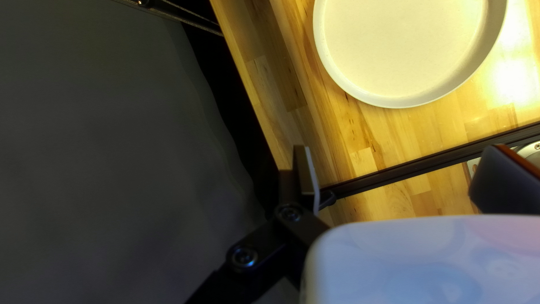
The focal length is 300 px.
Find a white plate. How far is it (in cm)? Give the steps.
Pixel: (404, 47)
Edges: (319, 54), (487, 54)
Apparent size = 487 - 319 = 168 px
Real size ≈ 22.5 cm
Depth = focal length × real size / apparent size = 300 × 22.5 / 168 = 40.2 cm
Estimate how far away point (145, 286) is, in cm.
36.8
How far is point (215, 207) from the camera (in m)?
0.53
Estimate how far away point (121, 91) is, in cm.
42.8
